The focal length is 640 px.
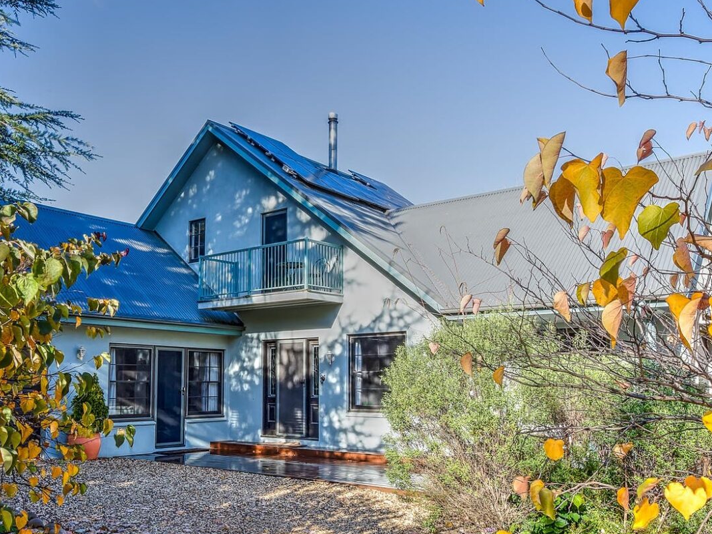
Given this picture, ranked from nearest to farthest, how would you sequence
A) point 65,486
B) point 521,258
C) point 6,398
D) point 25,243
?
point 25,243 < point 65,486 < point 6,398 < point 521,258

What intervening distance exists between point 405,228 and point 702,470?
36.4ft

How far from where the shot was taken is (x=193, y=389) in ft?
46.4

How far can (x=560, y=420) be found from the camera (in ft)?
21.0

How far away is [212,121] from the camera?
15276mm

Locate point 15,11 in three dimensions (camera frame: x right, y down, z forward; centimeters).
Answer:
(-495, -368, 935)

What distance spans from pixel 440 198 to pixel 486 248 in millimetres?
3120

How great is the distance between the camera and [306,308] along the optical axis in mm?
13744

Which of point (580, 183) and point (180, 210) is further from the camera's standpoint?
point (180, 210)

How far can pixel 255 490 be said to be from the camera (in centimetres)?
929

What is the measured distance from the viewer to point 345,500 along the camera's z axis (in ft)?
28.6

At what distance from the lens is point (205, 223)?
15.9 m

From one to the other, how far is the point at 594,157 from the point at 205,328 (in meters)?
13.4

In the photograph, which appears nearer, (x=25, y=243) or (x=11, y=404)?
(x=25, y=243)

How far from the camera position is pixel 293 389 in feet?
45.3

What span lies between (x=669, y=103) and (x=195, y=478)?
378 inches

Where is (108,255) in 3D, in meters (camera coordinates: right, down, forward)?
(-1.69, -0.07, 4.29)

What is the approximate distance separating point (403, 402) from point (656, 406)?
2471mm

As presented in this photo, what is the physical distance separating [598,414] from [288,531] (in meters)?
3.54

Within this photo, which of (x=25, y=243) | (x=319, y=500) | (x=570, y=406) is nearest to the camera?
(x=25, y=243)

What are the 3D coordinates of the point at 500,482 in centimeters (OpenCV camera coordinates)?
(135, 204, 597)

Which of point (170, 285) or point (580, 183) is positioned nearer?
point (580, 183)

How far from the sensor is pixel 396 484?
6.77m
